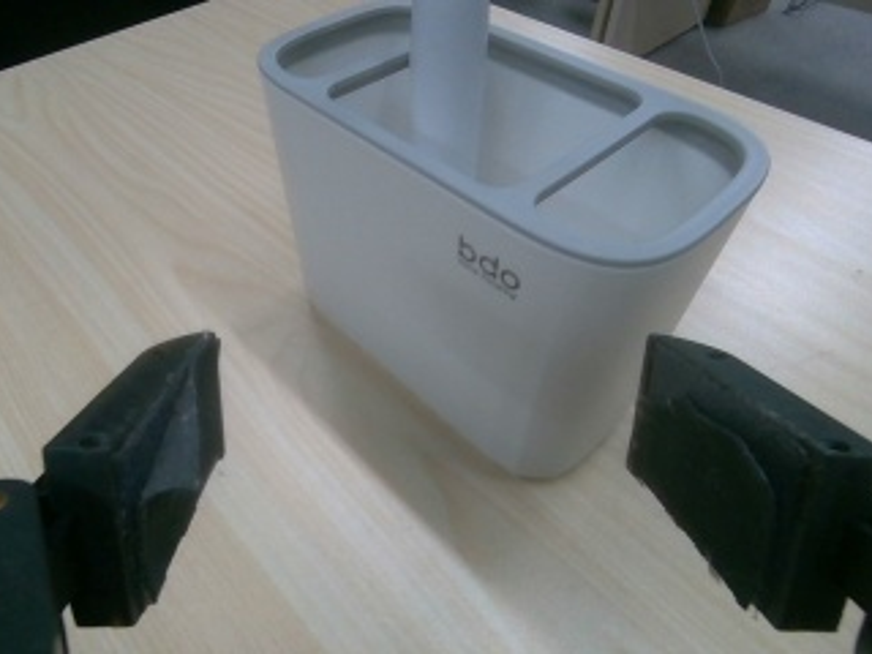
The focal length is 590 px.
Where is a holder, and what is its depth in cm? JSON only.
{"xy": [505, 232], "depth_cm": 13.7}
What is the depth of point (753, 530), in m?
0.071
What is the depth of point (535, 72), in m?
0.193
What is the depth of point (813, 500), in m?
0.065
